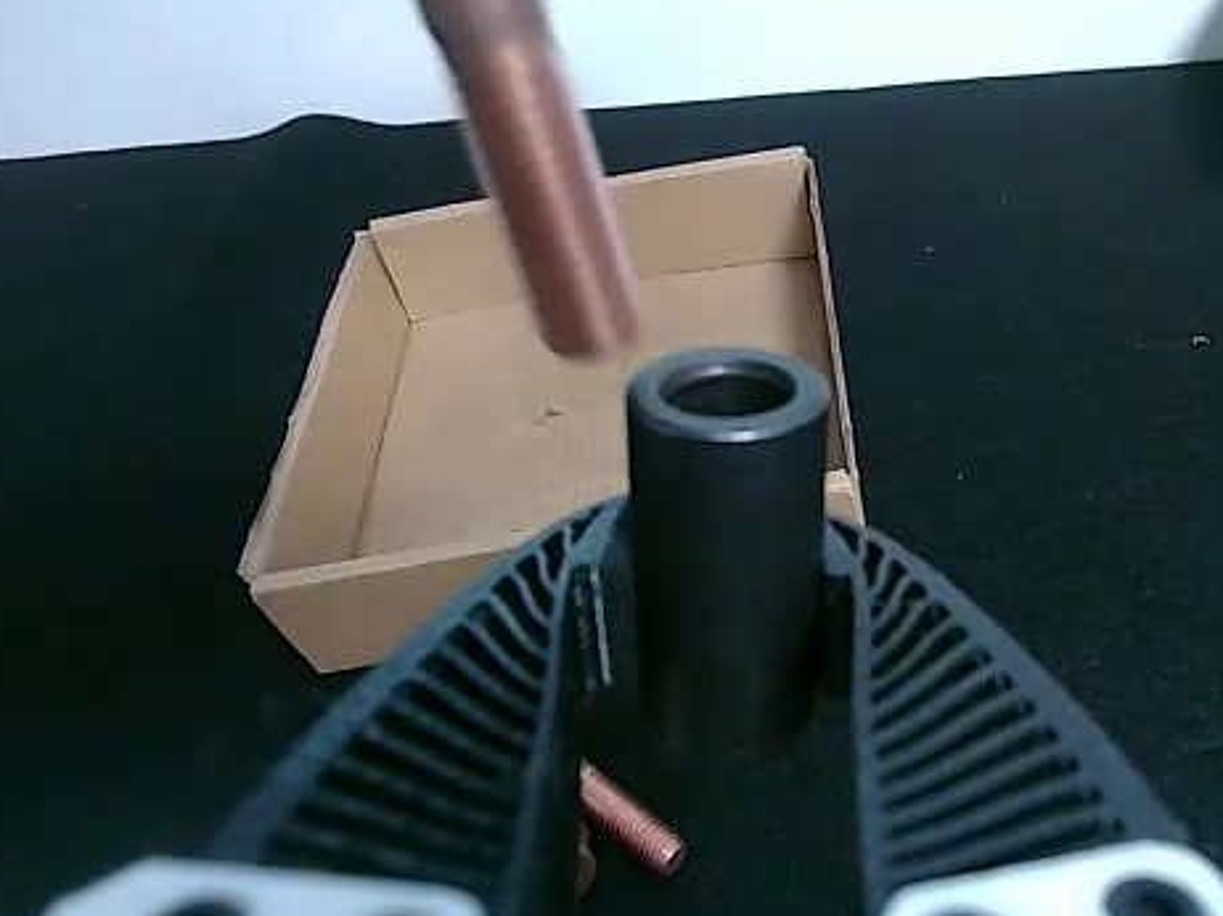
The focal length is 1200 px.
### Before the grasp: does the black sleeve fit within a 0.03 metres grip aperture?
yes

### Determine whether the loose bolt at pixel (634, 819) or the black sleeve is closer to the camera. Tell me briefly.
The black sleeve, I think.

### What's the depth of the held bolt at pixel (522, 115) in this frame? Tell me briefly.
0.092 metres, roughly.

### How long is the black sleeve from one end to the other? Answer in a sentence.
That's around 0.040 metres.

